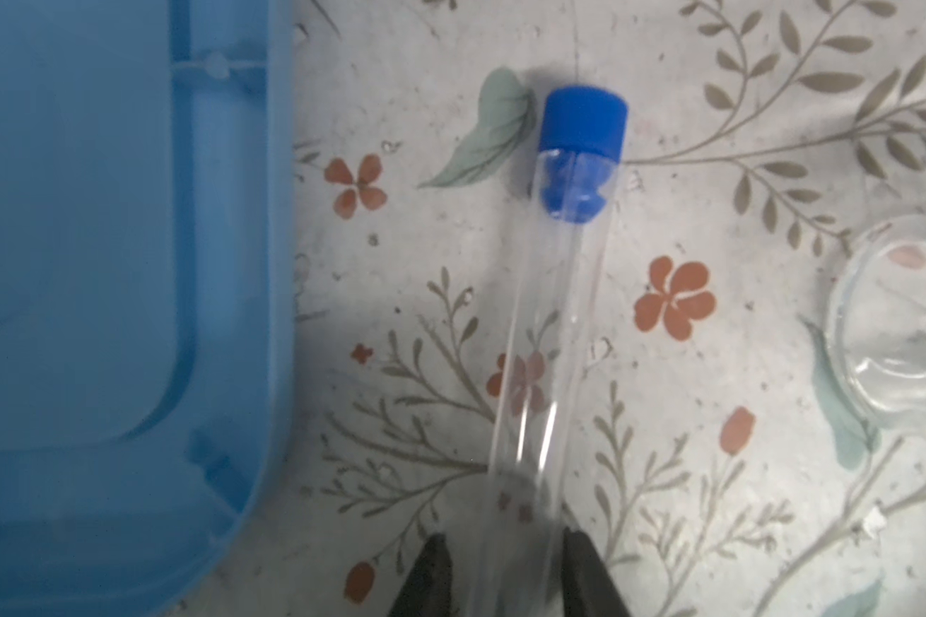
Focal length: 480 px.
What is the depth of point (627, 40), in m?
0.097
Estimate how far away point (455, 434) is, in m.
0.098
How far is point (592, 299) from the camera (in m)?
0.098
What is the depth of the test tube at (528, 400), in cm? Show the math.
Physical size: about 1.5 cm
Endpoints: (499, 396), (572, 407)
Size in pixels = sqrt((572 - 499)^2 + (407 - 396)^2) = 74 px
Distance = focal length * physical size / size in pixels = 480 * 1.5 / 74 = 9.7 cm
